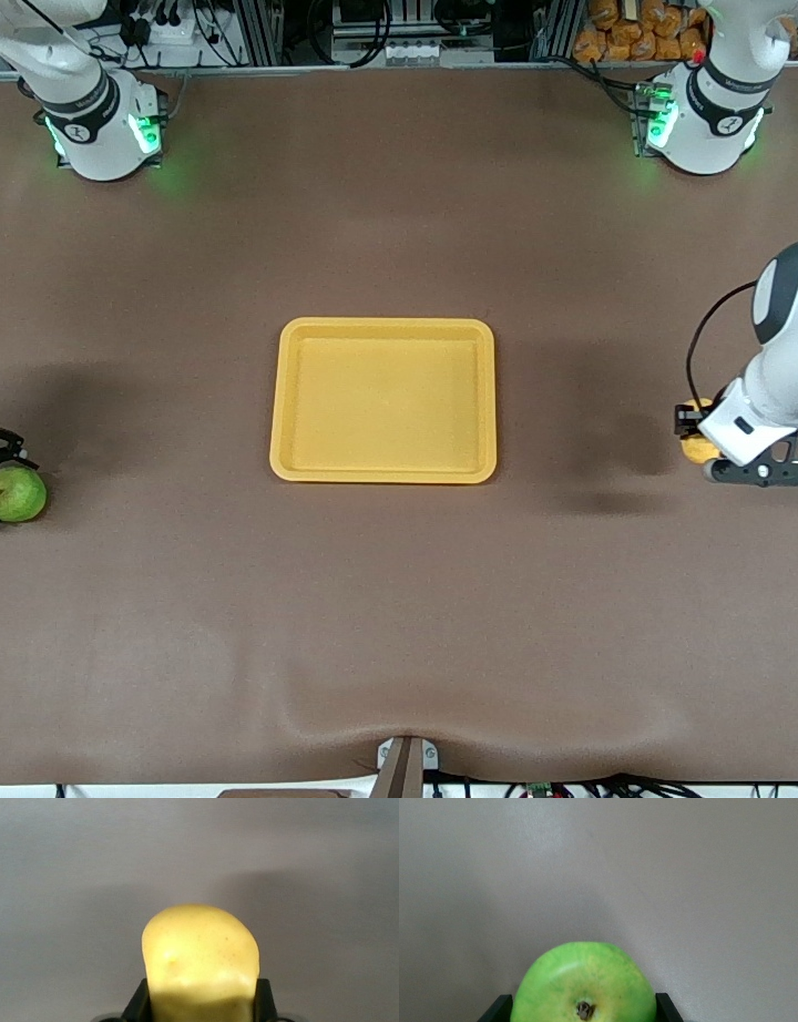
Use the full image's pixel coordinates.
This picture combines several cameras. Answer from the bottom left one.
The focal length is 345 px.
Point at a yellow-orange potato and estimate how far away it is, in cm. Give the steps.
Pixel: (199, 963)
Edges: (150, 997), (254, 997)
Apparent span = 254 - 150 = 104 px
Real span ~ 4.4 cm
Distance from the camera = focal length * real span / apparent span = 345 * 4.4 / 104 = 14.6 cm
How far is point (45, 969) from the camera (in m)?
0.258
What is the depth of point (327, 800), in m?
0.228
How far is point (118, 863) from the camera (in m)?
0.238
